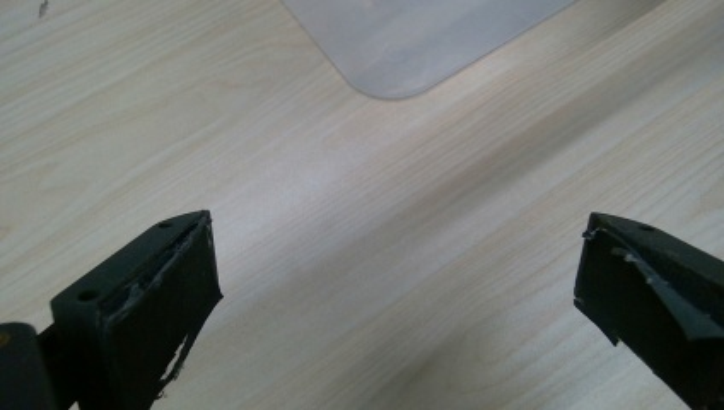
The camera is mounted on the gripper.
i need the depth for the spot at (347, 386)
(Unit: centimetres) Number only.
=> 14.0
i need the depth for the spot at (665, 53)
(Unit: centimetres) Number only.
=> 17.9
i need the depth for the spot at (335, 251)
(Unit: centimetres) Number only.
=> 16.0
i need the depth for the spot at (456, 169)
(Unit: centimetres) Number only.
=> 16.8
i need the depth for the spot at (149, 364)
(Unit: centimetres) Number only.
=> 6.6
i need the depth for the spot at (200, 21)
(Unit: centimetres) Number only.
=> 21.9
